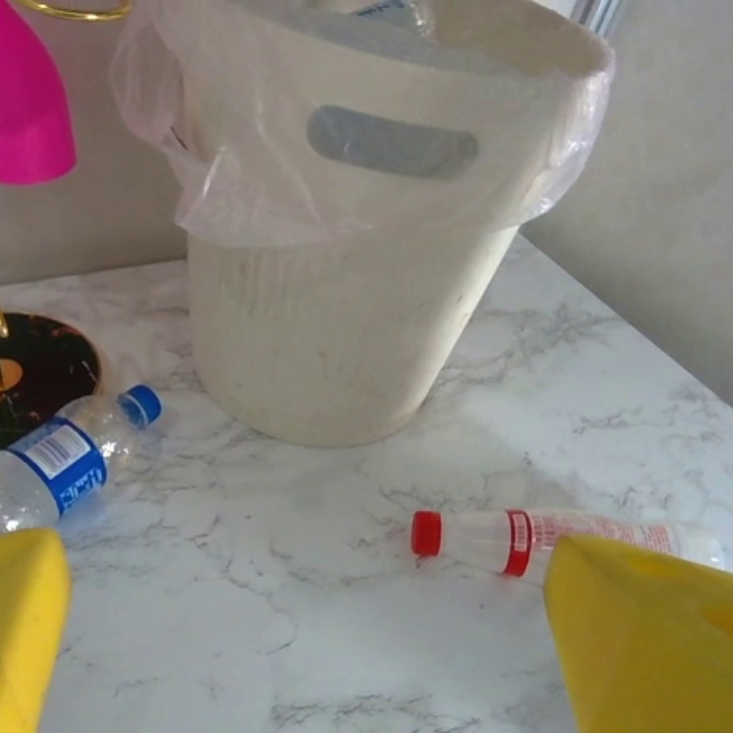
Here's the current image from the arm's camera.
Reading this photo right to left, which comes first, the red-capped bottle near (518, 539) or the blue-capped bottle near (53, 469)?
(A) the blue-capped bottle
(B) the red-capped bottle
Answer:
B
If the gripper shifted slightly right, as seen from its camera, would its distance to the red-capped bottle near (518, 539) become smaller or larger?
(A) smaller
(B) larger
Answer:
A
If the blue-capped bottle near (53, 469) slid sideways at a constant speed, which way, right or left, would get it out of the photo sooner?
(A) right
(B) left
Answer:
B
